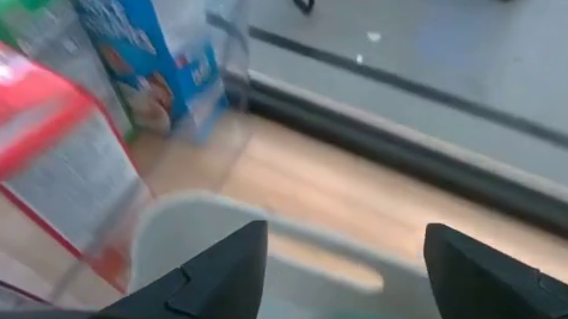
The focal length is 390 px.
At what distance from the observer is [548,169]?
1323 mm

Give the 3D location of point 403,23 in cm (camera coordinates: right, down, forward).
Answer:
(58.0, -65.9, 184.3)

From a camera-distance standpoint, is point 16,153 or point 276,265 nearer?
point 16,153

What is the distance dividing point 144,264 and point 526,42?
2.08 metres

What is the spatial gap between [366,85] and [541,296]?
160.3cm

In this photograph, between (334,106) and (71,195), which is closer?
(71,195)

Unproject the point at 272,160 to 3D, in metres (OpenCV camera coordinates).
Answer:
(-0.008, 0.001, 0.273)

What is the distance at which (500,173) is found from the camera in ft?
0.79

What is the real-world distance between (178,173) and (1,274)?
112mm

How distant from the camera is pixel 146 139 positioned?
28.4 centimetres

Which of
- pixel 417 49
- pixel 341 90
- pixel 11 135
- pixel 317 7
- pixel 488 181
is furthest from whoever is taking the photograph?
pixel 317 7

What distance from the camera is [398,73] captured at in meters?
1.63

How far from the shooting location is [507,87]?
1.57 m

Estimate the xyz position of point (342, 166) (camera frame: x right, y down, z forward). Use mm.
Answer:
(41, 5, 266)

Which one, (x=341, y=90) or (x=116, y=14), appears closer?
(x=116, y=14)

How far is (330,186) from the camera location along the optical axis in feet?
0.84

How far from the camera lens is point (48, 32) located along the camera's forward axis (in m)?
0.20

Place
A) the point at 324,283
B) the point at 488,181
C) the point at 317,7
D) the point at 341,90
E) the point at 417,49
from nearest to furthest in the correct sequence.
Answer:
the point at 324,283, the point at 488,181, the point at 341,90, the point at 417,49, the point at 317,7

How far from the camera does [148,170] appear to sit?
0.27 m

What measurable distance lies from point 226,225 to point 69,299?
0.11m

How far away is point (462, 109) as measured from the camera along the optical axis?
150.6 centimetres

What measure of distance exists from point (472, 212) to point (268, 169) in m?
0.14

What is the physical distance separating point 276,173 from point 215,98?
6.9 cm
